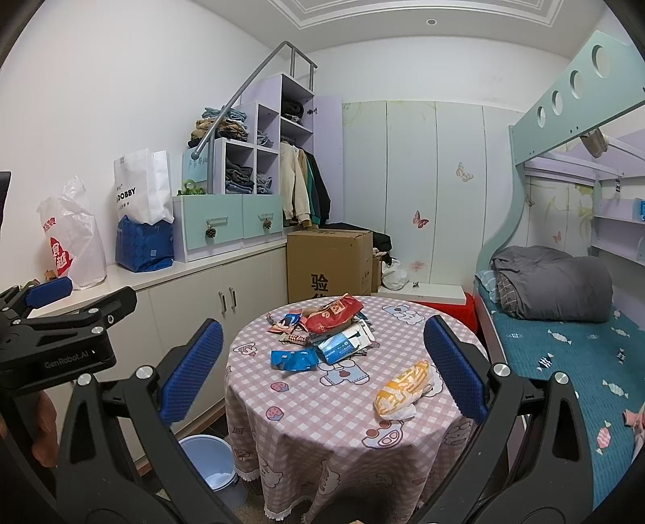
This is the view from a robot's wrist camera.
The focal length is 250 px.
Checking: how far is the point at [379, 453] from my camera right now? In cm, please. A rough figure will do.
24

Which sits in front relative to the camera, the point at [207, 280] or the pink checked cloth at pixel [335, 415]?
pink checked cloth at pixel [335, 415]

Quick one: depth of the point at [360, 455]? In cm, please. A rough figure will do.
24

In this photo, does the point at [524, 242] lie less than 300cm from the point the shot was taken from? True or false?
True.

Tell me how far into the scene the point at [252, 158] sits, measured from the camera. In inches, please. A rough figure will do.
52

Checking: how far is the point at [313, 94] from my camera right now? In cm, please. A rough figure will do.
181

